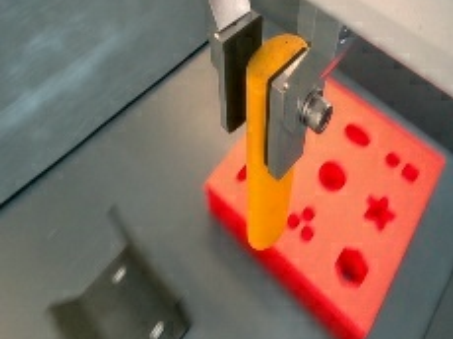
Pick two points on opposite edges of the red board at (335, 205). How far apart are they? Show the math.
Physical span ≈ 24.3 cm
Opposite edges: (270, 271), (408, 133)
Span in the image = √((408 − 270)² + (271 − 133)²) = 195 px
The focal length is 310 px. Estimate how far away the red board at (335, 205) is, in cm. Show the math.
Distance = focal length × physical span / span in the image = 310 × 24.3 / 195 = 38.6 cm
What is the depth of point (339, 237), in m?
0.36
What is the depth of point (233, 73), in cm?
13.9
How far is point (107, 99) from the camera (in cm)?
49.5
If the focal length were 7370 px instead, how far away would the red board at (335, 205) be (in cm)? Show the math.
Distance = focal length × physical span / span in the image = 7370 × 24.3 / 195 = 918.4 cm
